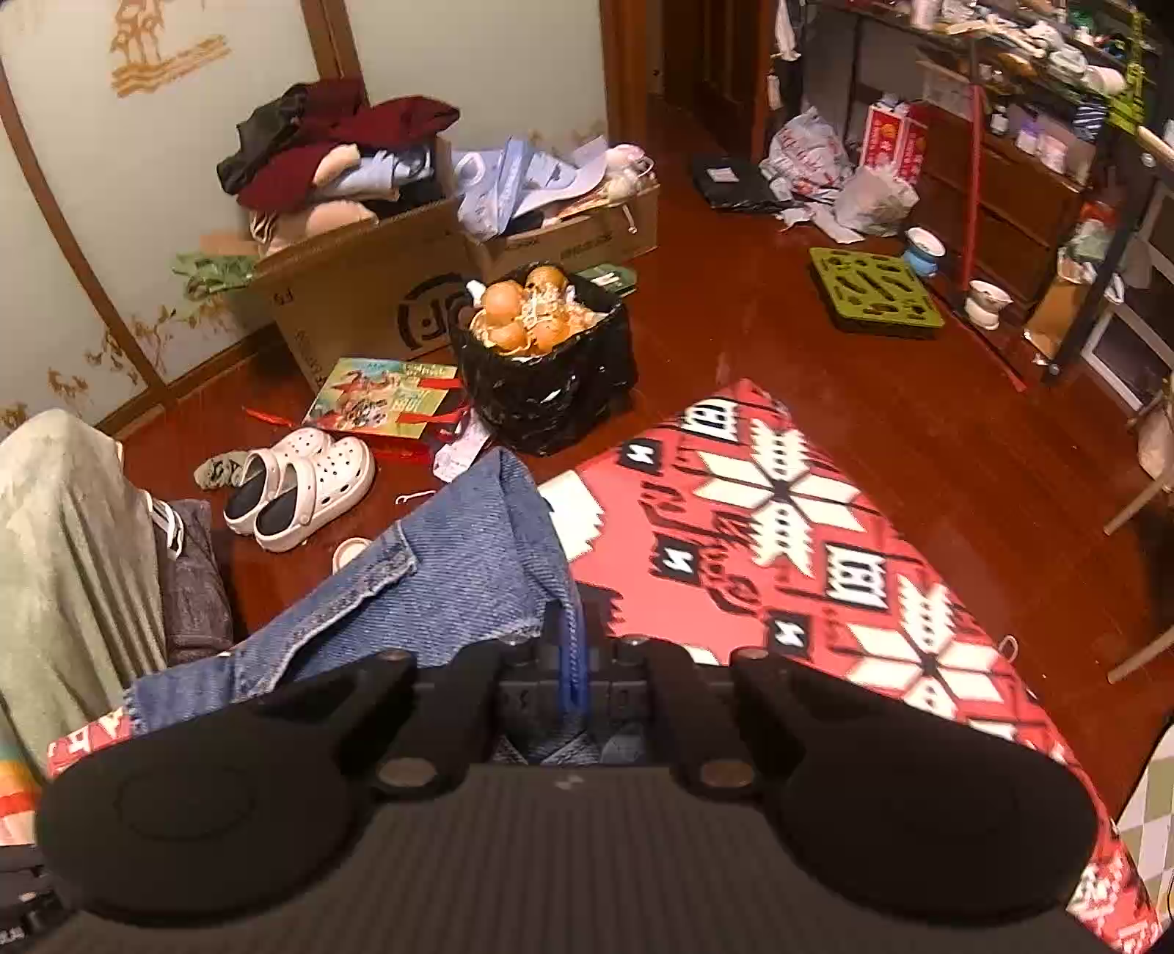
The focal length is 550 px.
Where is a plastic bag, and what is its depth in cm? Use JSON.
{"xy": [544, 402], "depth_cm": 83.9}
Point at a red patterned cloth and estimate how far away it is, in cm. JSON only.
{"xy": [715, 534], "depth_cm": 28.5}
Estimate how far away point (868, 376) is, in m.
1.03
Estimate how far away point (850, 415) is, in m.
0.98
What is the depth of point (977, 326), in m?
1.11
